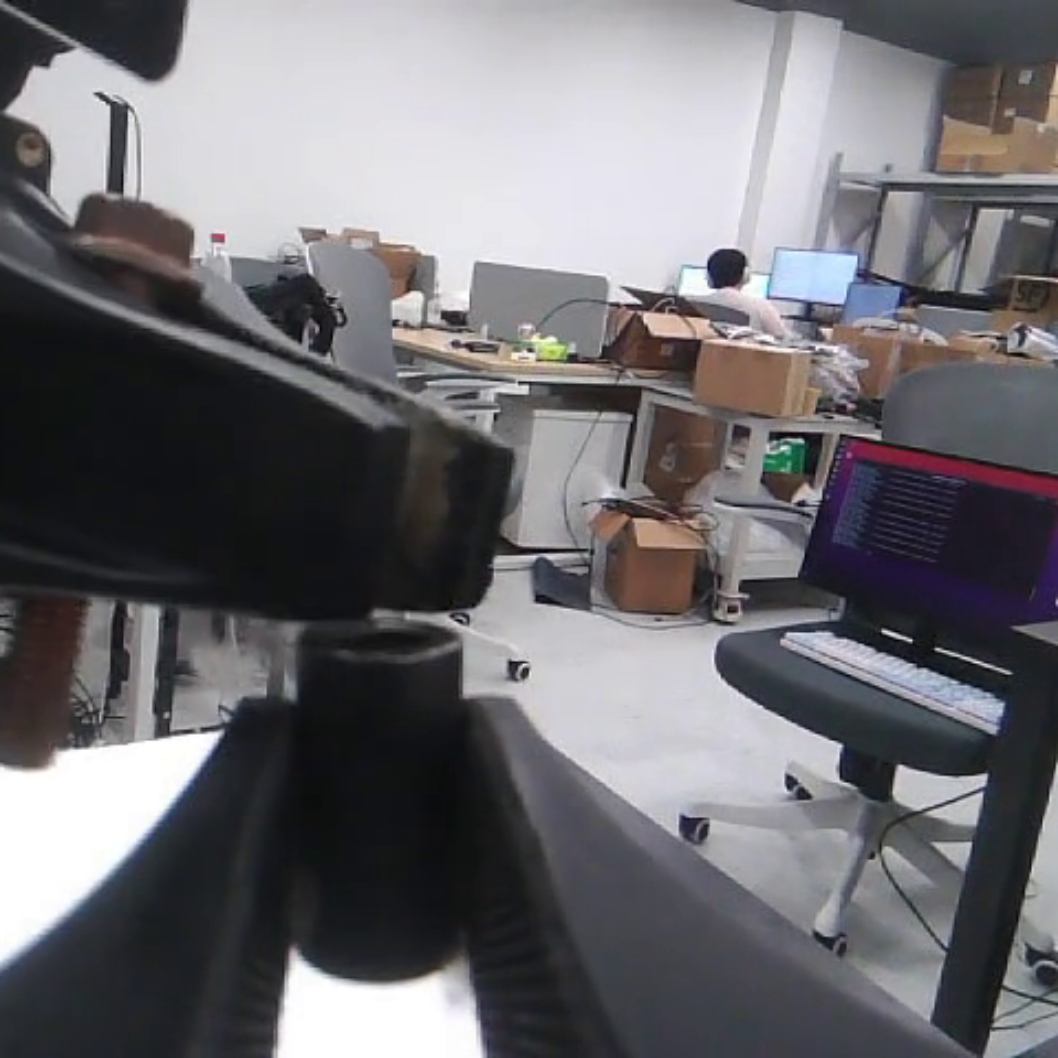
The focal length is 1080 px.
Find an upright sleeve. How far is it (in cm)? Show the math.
Pixel: (375, 805)
Opposite edges: (378, 622), (385, 983)
Apparent size = √((385 - 378)² + (983 - 622)²) = 361 px
True size ≈ 3.5 cm
Distance from the camera = focal length × true size / apparent size = 1080 × 3.5 / 361 = 10.5 cm
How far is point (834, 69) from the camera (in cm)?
547.2
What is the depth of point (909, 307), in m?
4.762
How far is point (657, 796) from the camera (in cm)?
224.3
